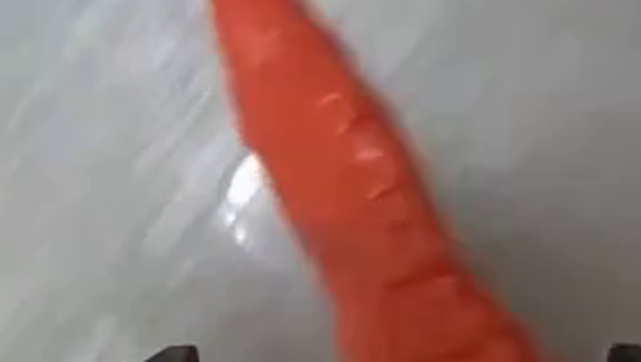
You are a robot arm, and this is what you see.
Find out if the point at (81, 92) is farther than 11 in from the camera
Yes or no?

no

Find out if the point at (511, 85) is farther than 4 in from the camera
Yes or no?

yes

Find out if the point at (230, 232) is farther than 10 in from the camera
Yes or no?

no

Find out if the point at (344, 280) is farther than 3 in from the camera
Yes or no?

yes

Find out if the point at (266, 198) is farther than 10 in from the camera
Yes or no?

no

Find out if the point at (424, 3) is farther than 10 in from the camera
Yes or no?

no

